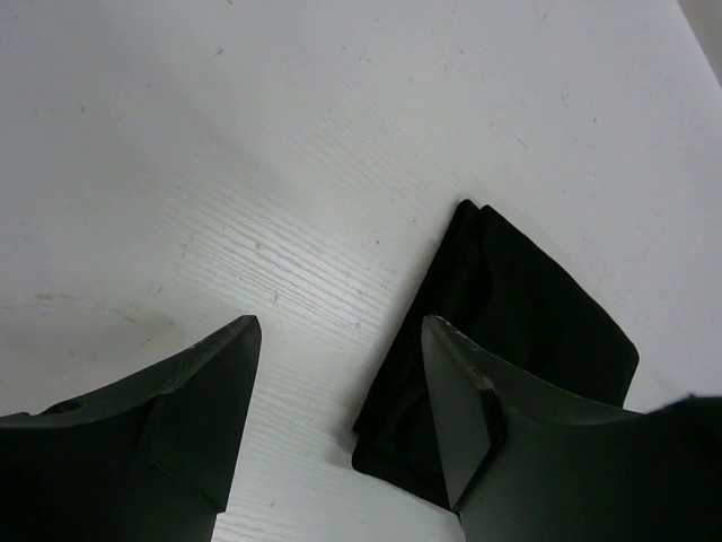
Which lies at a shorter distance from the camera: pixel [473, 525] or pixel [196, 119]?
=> pixel [473, 525]
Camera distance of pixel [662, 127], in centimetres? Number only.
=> 41.9
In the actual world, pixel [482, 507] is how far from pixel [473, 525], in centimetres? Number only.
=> 1.1
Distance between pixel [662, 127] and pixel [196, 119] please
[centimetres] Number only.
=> 44.0
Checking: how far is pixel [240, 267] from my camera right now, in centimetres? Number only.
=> 19.9
